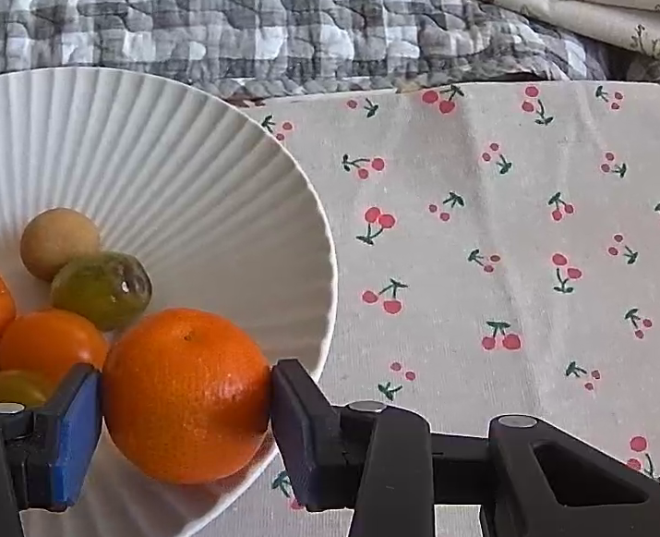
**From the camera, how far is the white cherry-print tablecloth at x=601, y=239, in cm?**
27.1 centimeters from the camera.

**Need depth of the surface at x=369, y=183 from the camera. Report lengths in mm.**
Estimated at 288 millimeters.

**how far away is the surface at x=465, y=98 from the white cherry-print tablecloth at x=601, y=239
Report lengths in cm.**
My estimate is 8.5 centimeters.

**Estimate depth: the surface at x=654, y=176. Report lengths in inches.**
The depth is 11.1 inches.

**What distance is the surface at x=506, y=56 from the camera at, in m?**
It's roughly 0.299 meters from the lens.

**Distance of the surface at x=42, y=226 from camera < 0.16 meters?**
No

